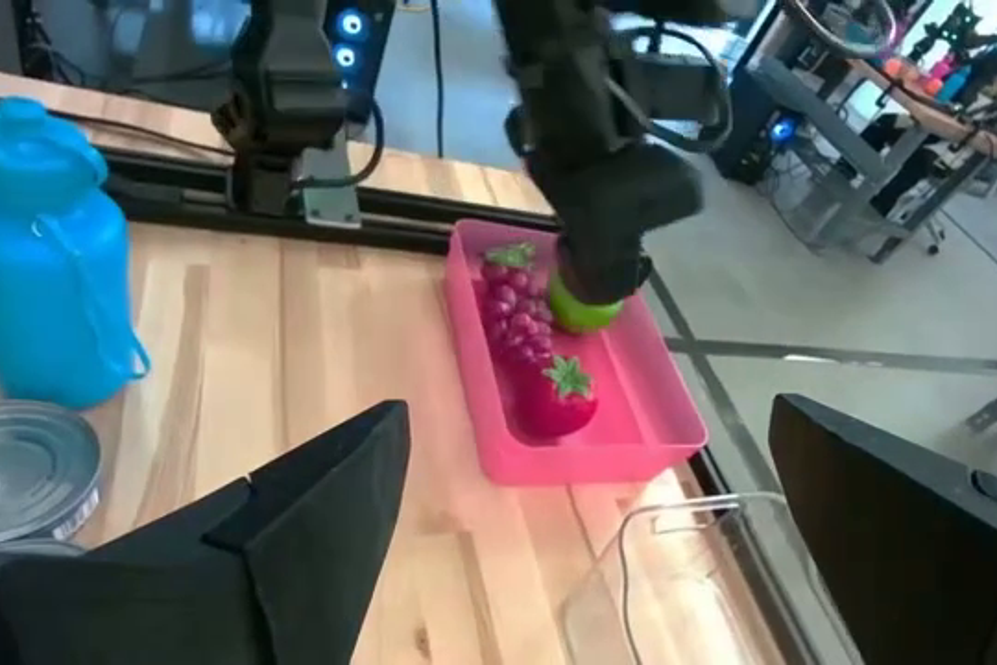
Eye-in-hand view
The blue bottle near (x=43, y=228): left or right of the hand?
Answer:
left
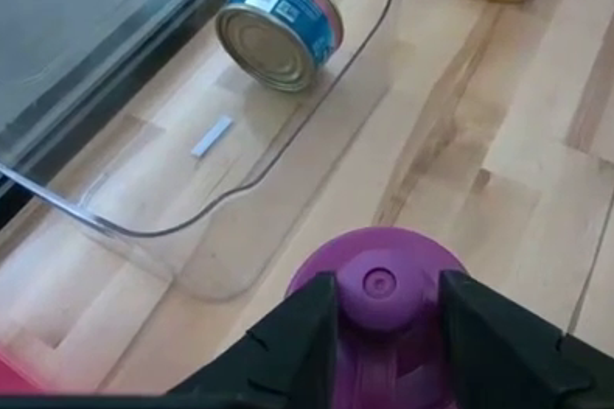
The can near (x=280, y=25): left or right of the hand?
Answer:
left
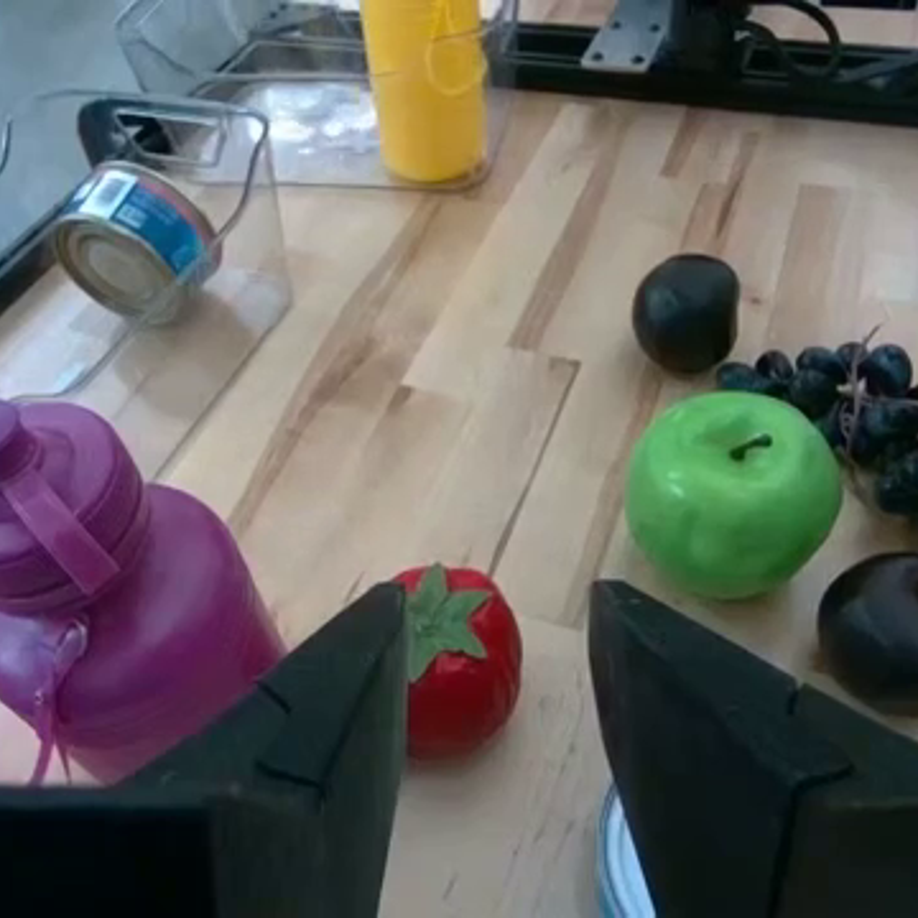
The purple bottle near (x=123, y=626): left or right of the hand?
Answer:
left
